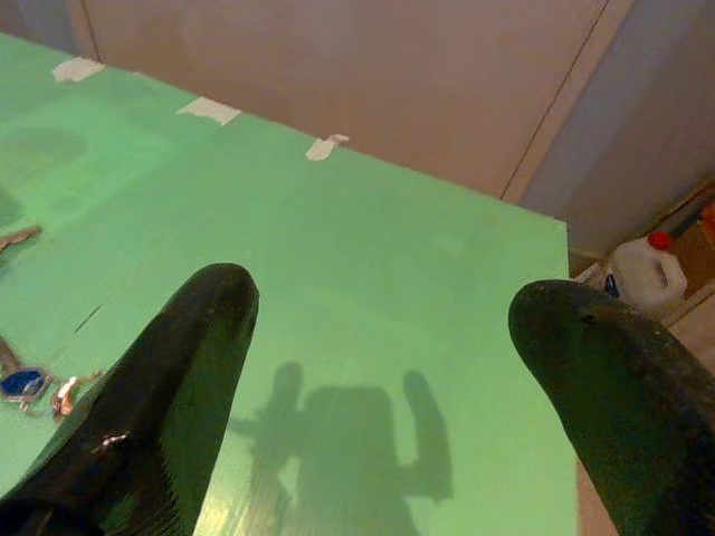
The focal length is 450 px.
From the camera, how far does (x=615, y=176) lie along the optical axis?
0.88 metres

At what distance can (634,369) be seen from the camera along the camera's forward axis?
0.07 metres

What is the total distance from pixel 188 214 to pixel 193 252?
0.04 m

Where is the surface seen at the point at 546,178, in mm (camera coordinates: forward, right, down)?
(898, 383, -176)

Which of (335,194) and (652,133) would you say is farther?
(652,133)

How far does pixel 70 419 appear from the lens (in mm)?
59

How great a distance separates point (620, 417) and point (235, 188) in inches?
12.73

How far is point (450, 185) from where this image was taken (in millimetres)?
403

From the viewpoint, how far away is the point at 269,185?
359 mm

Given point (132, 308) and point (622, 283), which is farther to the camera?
point (622, 283)

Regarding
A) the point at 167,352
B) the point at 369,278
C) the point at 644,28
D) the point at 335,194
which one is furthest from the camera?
the point at 644,28

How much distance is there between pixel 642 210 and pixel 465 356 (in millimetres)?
842

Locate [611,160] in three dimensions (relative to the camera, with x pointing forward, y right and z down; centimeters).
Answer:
(85.7, 49.1, -20.3)

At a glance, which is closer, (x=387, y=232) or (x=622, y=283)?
(x=387, y=232)

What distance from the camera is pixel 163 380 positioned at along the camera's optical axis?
6.1 cm

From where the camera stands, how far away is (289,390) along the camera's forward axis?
0.808 ft

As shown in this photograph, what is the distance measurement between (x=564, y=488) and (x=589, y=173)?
31.11 inches

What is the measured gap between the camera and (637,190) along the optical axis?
89.2 cm

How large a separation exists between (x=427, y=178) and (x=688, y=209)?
0.76m

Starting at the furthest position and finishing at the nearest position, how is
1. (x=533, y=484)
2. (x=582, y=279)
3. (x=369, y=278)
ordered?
(x=582, y=279) → (x=369, y=278) → (x=533, y=484)

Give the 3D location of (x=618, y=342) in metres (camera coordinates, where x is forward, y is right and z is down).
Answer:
(0.070, 0.041, 0.012)

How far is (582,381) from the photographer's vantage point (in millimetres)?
79

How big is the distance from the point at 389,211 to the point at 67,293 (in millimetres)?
228
